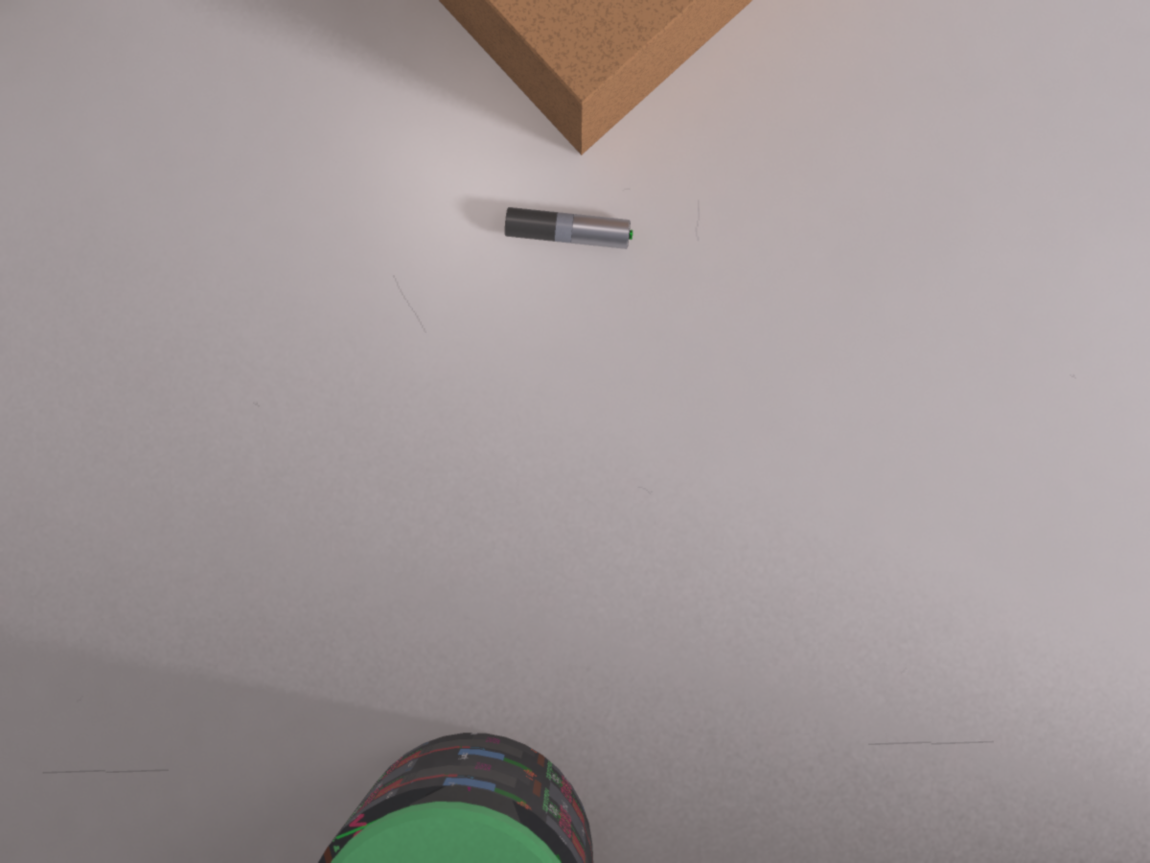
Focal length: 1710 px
Question: In three-dimensional space, how far apart are point x=626, y=237 and the battery at x=567, y=227? [centimetres] Answer in JSON.
Answer: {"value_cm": 2.1}

Question: In three-dimensional space, how far apart are point x=209, y=127 and point x=815, y=517? [centimetres] Answer in JSON.
Answer: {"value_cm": 25.8}

Question: In three-dimensional space, how far apart are point x=458, y=7 and point x=525, y=775? [centimetres] Answer in JSON.
Answer: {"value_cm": 26.2}

Question: In three-dimensional space, how far apart are point x=228, y=95 and point x=476, y=739? [centimetres] Answer in JSON.
Answer: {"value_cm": 24.6}

Question: Report the depth value at the battery at x=567, y=227. [centimetres] Answer in JSON.
Answer: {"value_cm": 60.4}

Question: What distance is point x=458, y=7 from the camera at? [centimetres] Answer in JSON.
Answer: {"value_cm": 59.2}

Question: How far does point x=525, y=775 lie from the point of view of this shot? [centimetres] Answer in JSON.
Answer: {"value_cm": 53.6}

